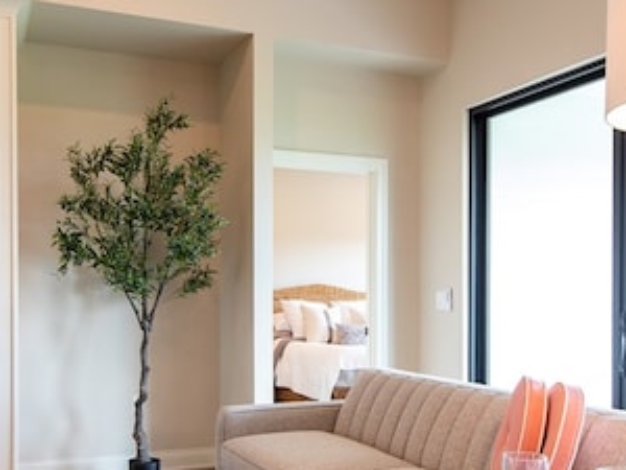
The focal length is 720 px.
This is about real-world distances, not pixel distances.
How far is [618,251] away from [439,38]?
6.45ft

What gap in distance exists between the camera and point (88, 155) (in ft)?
13.8

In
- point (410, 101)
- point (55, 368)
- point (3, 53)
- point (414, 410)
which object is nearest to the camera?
point (414, 410)

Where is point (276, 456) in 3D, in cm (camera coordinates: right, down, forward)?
(-15, 91, 289)

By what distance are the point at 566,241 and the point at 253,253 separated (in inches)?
70.7

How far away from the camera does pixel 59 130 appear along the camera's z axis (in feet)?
14.6

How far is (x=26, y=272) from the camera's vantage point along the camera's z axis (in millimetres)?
4311

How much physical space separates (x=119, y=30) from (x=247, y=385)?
2.21 meters

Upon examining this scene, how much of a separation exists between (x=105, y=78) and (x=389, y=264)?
88.3 inches

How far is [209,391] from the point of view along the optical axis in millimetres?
4754

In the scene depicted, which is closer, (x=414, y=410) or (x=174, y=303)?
(x=414, y=410)

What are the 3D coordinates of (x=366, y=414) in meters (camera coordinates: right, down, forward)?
(0.24, 0.83, 3.28)

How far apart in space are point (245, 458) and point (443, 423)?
33.5 inches

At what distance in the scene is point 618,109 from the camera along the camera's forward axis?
171cm

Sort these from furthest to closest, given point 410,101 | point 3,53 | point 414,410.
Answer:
point 410,101 > point 3,53 > point 414,410

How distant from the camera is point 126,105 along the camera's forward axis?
4.66m

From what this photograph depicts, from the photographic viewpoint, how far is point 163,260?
4354 millimetres

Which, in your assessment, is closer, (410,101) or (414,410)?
(414,410)

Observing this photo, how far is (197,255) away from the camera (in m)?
4.16

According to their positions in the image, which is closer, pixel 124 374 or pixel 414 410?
pixel 414 410

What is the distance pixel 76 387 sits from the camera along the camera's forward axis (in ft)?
14.4

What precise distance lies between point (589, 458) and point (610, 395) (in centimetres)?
170

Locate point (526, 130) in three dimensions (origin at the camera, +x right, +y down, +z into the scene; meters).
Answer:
(1.30, -0.62, 4.58)
